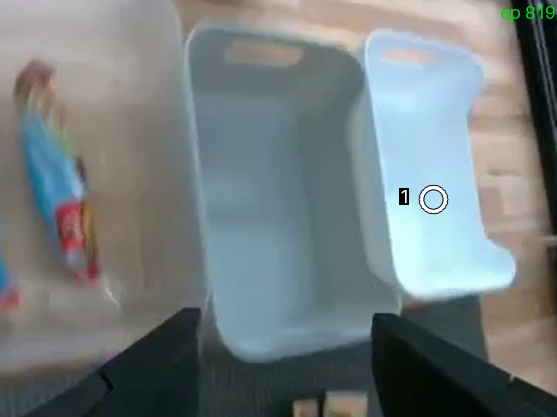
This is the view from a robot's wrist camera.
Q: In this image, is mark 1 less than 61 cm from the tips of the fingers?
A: yes
